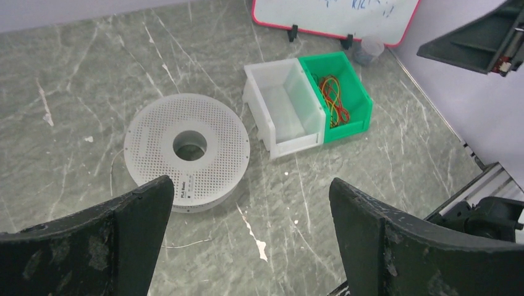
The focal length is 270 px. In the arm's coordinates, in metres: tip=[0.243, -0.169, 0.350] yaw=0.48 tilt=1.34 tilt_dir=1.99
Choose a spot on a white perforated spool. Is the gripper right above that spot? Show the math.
White perforated spool: at (206, 177)
Going straight down, the gripper lands at: (206, 244)
Error right in the picture ≈ -0.014 m
Error up in the picture ≈ 0.094 m
Picture right, in the arm's axes = (cos(yaw), sin(yaw)) = (cos(0.48), sin(0.48)) = (0.887, 0.462)
Picture up, in the arm's axes = (-sin(yaw), cos(yaw)) = (-0.462, 0.887)
Move = error right × picture right + error up × picture up = -0.014 × (0.887, 0.462) + 0.094 × (-0.462, 0.887) = (-0.056, 0.077) m
New position = tip + move = (0.243, -0.169) + (-0.056, 0.077) = (0.187, -0.092) m
Length of the move = √((-0.056)² + 0.077²) = 0.095 m
Lined up (within 0.02 m)? 0.095 ≥ 0.02, so no
